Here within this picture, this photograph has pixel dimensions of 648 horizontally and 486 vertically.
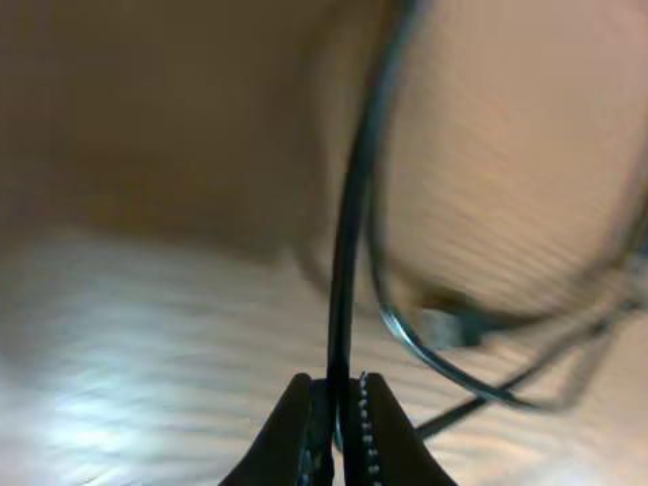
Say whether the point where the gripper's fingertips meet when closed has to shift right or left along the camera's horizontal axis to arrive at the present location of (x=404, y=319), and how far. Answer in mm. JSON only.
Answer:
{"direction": "right", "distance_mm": 25}

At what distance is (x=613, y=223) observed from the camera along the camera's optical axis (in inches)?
7.37

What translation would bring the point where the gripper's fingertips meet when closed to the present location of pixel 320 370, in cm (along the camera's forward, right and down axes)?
(4.4, -0.3, 0.7)

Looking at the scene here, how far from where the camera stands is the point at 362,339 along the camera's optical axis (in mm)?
142

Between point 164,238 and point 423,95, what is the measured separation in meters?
0.077

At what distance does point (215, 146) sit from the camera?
3.91 inches

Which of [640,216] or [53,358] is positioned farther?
[640,216]

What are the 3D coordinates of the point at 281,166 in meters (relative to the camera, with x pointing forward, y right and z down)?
(0.108, -0.010, -0.019)

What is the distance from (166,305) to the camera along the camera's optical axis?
108mm

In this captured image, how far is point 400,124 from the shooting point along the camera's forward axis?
120 millimetres

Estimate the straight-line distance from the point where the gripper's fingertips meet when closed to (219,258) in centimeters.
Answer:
4.4

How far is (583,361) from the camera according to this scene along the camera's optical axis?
22.2 centimetres

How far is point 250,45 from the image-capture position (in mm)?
95

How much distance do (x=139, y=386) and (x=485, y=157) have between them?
0.394ft

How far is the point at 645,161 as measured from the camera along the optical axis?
18.2 centimetres

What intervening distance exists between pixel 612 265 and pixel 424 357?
11.0cm

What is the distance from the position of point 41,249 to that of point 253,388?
0.221ft

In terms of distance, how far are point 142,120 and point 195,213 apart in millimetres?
23

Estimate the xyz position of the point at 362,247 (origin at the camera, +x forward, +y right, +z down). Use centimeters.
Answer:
(12.9, 1.1, 0.1)

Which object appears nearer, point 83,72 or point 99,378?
point 83,72

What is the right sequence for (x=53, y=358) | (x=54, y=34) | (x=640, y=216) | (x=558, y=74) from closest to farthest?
1. (x=54, y=34)
2. (x=53, y=358)
3. (x=558, y=74)
4. (x=640, y=216)

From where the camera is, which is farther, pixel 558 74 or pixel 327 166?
pixel 558 74

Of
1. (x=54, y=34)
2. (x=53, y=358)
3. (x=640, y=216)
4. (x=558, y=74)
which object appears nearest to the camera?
(x=54, y=34)

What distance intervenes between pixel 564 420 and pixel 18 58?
28.0 cm

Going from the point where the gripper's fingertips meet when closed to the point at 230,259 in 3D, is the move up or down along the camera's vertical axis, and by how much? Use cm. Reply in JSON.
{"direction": "up", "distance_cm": 3.0}

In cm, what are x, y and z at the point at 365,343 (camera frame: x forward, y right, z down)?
(14.3, 1.4, 3.3)

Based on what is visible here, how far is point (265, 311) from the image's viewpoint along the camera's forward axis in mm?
121
